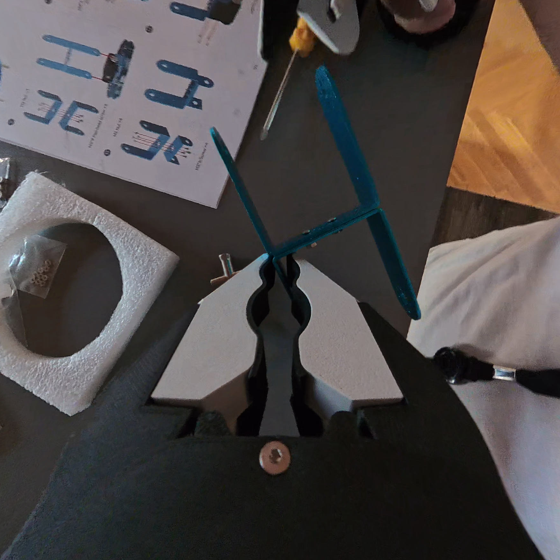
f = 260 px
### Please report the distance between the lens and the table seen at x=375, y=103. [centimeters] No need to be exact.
Depth: 18 centimeters.

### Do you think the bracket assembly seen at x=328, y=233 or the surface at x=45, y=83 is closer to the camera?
The bracket assembly seen at x=328, y=233 is nearer.

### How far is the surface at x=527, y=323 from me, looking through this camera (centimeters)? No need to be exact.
It's 17 centimeters away.

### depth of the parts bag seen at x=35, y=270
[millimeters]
185 millimeters or so.

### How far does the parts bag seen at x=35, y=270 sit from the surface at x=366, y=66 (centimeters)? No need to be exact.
Roughly 28 centimeters in a straight line.

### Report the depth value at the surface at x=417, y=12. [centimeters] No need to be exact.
About 16 centimeters from the camera.

